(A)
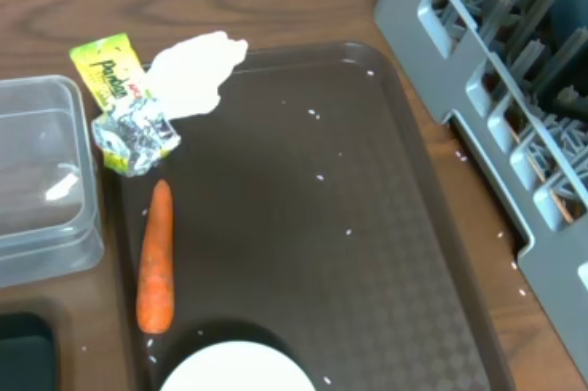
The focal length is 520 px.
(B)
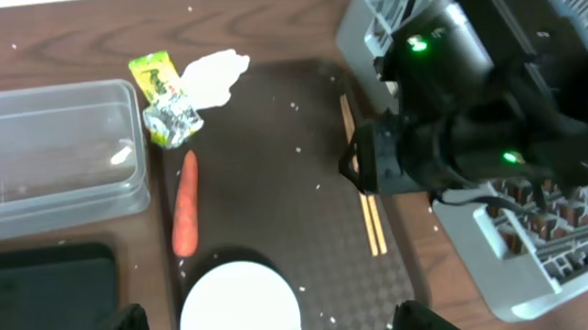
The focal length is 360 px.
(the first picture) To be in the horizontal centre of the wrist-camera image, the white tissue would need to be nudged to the right.
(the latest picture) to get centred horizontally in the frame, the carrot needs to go right.
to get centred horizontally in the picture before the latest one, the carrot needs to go right.
